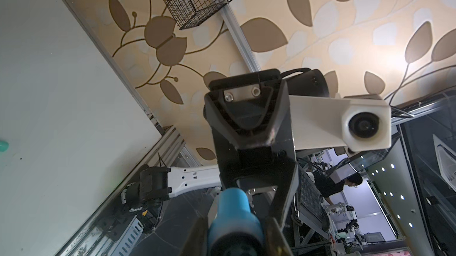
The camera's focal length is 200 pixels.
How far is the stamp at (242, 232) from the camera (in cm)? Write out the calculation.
Actual size ≈ 2.2 cm
Edges: (208, 232), (263, 232)
Size in the image = 263 - 208 = 55 px
Depth = focal length × actual size / size in the image = 200 × 2.2 / 55 = 8.0 cm
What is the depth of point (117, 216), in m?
0.492
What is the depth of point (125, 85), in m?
0.676
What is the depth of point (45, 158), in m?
0.412
